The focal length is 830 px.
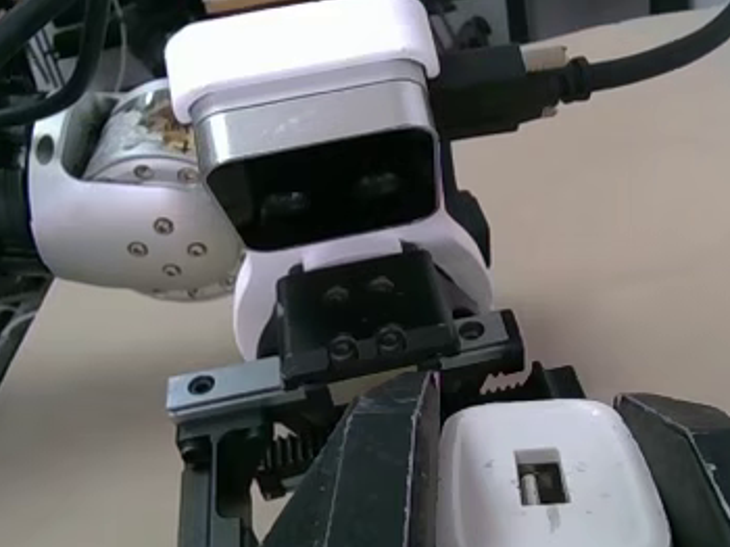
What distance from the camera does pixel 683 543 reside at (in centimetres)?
7.2

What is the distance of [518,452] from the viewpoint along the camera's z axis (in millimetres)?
86

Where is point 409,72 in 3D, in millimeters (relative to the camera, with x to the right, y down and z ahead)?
(8, -36, 149)

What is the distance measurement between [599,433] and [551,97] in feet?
0.337

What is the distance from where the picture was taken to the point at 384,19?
0.150m

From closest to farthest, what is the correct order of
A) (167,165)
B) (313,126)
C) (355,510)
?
(355,510) < (313,126) < (167,165)

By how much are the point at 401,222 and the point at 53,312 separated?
292 millimetres

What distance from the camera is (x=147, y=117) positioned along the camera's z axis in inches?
10.56

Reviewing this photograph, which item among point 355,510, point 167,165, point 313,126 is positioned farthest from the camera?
point 167,165

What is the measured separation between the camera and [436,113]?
172mm

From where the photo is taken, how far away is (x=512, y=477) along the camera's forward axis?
0.272 feet

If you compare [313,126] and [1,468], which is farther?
[1,468]

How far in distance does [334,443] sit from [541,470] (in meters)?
0.022

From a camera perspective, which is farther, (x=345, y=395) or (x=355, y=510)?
(x=345, y=395)

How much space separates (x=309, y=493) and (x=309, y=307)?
111mm

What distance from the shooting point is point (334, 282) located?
186 mm

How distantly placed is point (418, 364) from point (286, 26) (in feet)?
0.236

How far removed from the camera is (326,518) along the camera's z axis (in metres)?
0.068

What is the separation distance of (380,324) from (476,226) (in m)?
0.066

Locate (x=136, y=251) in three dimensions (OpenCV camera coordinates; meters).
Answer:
(-0.070, -0.006, 0.267)

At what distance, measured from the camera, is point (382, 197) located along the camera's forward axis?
16.8 cm

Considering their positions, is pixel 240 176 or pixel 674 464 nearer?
pixel 674 464

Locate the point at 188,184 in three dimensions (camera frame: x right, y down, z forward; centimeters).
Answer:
(-5.2, -2.6, 25.7)
